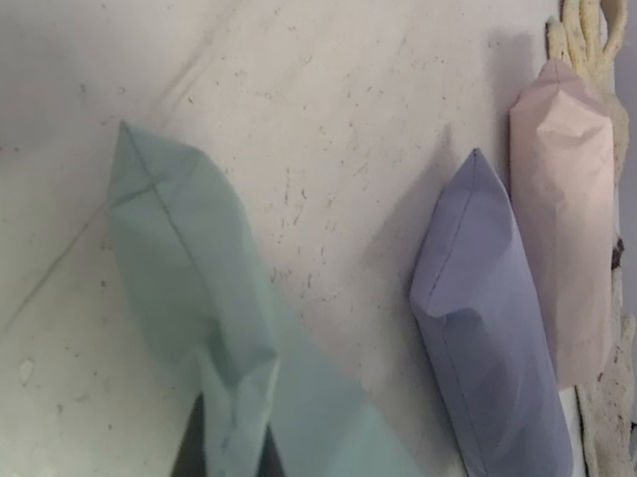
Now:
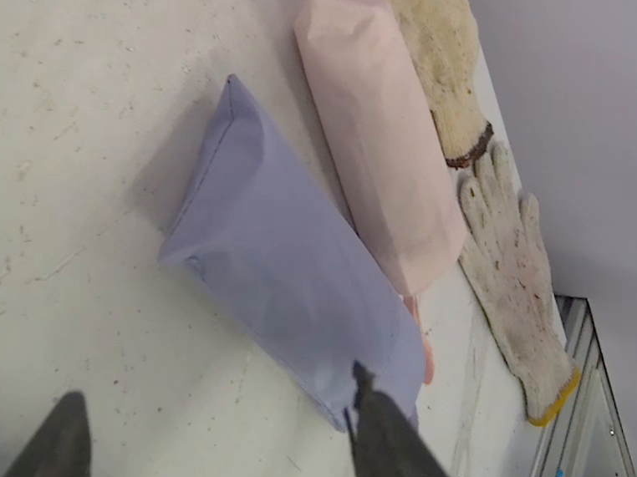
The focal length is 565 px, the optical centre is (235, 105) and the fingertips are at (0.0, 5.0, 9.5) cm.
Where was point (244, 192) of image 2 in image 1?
[496, 263]
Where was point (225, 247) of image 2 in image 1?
[481, 309]
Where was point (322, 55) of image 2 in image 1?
[545, 149]
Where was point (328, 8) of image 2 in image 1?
[567, 108]
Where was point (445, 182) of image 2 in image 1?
[609, 289]
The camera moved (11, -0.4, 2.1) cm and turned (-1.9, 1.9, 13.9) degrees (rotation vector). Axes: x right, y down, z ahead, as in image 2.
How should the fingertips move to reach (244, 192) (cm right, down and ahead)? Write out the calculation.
Match in image 1: (496, 263)
Lens distortion: small
With the camera's turn undone = (496, 263) rotated by (1.9, -1.9, -13.9) degrees = (499, 178)
Disparity in x = 499 - 244 = 255 px
Pixels from centre = 499 - 235 = 264 px
Depth = (focal length * move right - pixels from centre * move ahead) / disparity = (565 * 11 - 264 * 2.1) / 255 = (6215 - 554.4) / 255 = 5660.6 / 255 = 22.2 cm
Right of the camera ≈ 0.4 cm
Down from the camera ≈ 3.2 cm
From the fingertips = (right, down, depth) - fingertips = (0.4, 3.2, 22.2) - (0.0, 5.0, 9.5) = (0.4, -1.8, 12.7) cm
Would closing now pinch that exact spot? no
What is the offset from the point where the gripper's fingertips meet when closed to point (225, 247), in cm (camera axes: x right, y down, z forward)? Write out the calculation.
Match in image 1: (481, 309)
Lens distortion: small
With the camera's turn undone = (481, 309) rotated by (1.9, -1.9, -13.9) degrees = (495, 224)
Disparity in x = 495 - 225 = 270 px
Pixels from centre = 495 - 235 = 260 px
Depth = (focal length * move right - pixels from centre * move ahead) / disparity = (565 * 11 - 260 * 2.1) / 270 = (6215 - 546) / 270 = 5669 / 270 = 21.0 cm
Right of the camera ≈ -0.4 cm
Down from the camera ≈ 5.0 cm
From the fingertips = (right, down, depth) - fingertips = (-0.4, 5.0, 21.0) - (0.0, 5.0, 9.5) = (-0.4, 0.0, 11.5) cm
Would closing now pinch that exact spot? no
